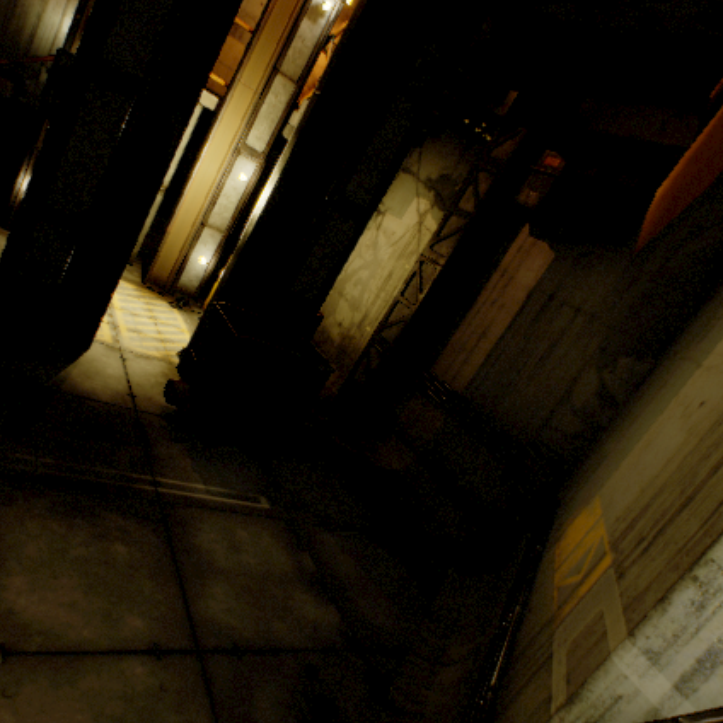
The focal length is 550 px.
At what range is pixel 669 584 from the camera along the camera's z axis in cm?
250

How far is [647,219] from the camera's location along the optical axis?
14.2 ft

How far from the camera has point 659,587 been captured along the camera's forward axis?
257 cm

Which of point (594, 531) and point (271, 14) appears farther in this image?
point (271, 14)

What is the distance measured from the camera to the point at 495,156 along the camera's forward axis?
799 cm

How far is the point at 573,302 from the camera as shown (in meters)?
7.10

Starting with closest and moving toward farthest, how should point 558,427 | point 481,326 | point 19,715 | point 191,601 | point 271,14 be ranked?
point 19,715
point 191,601
point 558,427
point 481,326
point 271,14

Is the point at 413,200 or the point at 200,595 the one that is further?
the point at 413,200

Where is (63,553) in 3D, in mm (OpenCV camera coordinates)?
(-2133, 1369, 3665)

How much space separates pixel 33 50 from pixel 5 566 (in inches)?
405

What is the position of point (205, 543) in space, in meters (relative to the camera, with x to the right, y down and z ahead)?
(-1.37, 1.57, 4.63)

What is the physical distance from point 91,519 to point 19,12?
10.0 metres

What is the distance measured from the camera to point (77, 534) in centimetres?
388

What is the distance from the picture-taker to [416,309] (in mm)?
8230

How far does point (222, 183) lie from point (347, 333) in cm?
364

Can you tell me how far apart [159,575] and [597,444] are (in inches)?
177

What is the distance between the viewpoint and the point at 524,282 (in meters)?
7.70

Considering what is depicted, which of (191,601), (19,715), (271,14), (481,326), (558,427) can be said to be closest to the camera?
(19,715)

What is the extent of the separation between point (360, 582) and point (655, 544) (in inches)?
126

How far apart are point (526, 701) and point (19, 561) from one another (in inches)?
126

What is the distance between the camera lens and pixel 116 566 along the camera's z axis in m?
3.84

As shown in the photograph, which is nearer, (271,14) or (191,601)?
(191,601)

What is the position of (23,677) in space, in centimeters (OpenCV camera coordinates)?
(-188, 175, 281)
